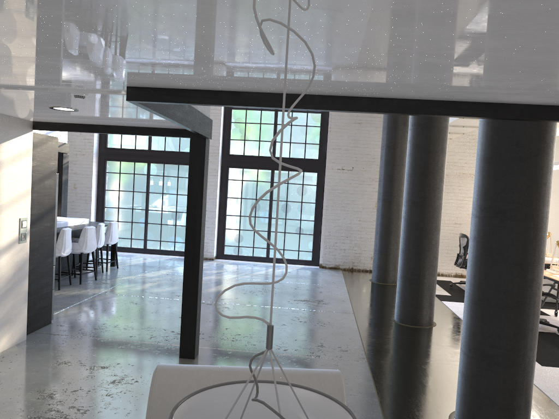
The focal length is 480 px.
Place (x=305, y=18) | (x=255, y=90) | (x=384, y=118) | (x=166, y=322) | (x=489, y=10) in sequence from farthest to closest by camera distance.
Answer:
1. (x=384, y=118)
2. (x=166, y=322)
3. (x=255, y=90)
4. (x=305, y=18)
5. (x=489, y=10)

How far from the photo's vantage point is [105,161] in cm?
1173

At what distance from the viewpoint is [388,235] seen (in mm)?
9589

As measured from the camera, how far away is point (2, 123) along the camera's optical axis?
450 centimetres

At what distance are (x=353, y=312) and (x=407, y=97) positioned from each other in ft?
16.2

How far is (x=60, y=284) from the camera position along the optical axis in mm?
7427

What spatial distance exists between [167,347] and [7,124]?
107 inches

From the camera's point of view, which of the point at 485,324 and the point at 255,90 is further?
the point at 485,324

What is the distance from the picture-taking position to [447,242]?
10892 millimetres

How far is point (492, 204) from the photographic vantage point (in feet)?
11.4

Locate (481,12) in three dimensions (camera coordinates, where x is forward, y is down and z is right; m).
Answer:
(1.41, -0.60, 0.59)

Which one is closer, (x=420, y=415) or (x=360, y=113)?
(x=420, y=415)

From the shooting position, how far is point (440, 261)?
10.9 metres

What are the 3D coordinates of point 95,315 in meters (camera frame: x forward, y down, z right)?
(6.16, 1.26, -2.34)

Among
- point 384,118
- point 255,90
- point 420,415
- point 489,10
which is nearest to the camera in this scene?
point 489,10

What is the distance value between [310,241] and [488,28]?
32.8 feet

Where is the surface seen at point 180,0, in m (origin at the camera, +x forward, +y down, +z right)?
(1.46, -0.65, -0.30)

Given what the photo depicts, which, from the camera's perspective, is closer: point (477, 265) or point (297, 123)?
point (477, 265)

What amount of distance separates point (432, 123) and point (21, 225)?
505 centimetres

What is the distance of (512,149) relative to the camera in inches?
134

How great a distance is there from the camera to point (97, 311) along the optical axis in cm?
634

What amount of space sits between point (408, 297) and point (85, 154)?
27.7 feet

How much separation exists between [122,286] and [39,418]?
4609 millimetres
